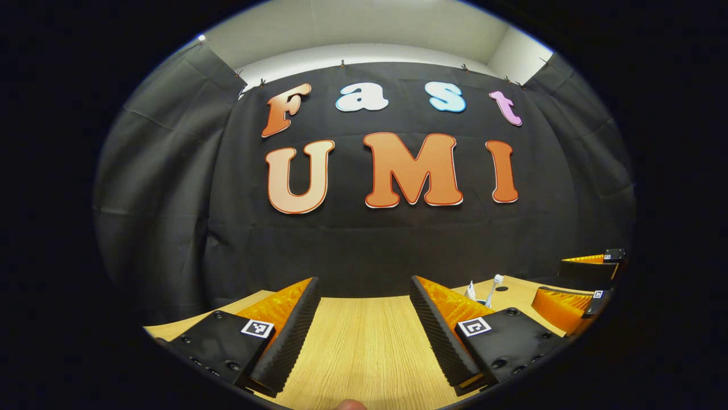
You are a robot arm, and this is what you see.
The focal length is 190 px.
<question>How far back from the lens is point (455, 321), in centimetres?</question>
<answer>6.9 cm.</answer>
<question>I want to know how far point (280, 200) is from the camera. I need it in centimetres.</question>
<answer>59.0 cm.</answer>
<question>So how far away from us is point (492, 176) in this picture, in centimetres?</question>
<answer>54.5 cm.</answer>
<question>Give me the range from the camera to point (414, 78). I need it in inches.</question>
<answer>24.7 in.</answer>
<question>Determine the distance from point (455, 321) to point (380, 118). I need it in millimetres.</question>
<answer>700 mm.</answer>
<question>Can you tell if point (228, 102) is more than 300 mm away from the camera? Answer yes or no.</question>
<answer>Yes.</answer>
